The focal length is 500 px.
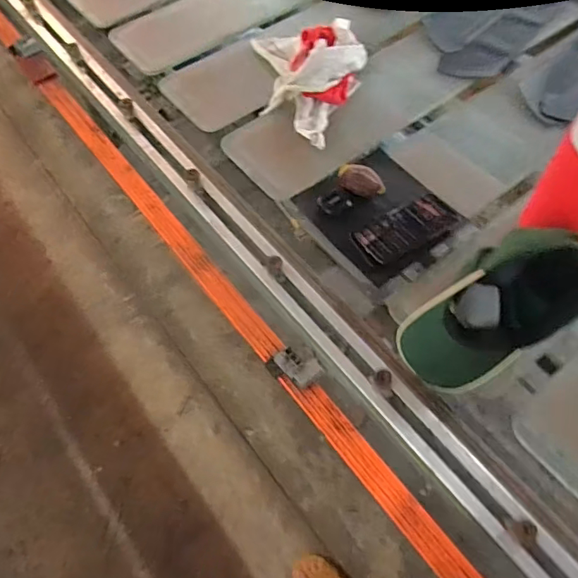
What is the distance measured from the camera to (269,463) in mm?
1358

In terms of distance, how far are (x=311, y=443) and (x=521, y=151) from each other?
903 millimetres

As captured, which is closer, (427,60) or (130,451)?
(427,60)

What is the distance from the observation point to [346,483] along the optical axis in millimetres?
1310

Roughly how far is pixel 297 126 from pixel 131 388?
933 mm

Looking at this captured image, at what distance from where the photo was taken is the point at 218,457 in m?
1.374

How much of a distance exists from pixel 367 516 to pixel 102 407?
80.1 centimetres

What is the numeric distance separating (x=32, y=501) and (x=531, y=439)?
129.3 centimetres

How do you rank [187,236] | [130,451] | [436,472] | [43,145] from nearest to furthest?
1. [436,472]
2. [187,236]
3. [130,451]
4. [43,145]

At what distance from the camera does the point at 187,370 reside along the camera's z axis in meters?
1.507

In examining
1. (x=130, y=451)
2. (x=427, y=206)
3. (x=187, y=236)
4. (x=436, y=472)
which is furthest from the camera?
(x=130, y=451)

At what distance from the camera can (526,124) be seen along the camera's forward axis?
2.955 feet

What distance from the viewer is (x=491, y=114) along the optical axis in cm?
93.0

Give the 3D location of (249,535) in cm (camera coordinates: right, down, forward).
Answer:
(-10.1, 63.2, 127.2)

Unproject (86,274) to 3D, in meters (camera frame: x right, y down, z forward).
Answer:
(-0.698, -0.051, 1.718)

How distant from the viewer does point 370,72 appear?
976 millimetres

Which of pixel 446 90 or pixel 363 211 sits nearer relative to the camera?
pixel 363 211

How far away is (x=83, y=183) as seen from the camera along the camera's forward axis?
6.143 feet

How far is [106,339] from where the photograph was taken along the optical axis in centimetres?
152.4

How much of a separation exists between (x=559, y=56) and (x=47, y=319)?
1.530m

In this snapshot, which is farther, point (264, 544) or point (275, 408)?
point (275, 408)

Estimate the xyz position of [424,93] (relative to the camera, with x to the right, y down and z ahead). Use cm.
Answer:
(26.3, -38.1, 96.9)

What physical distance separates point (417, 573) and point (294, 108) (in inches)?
43.20
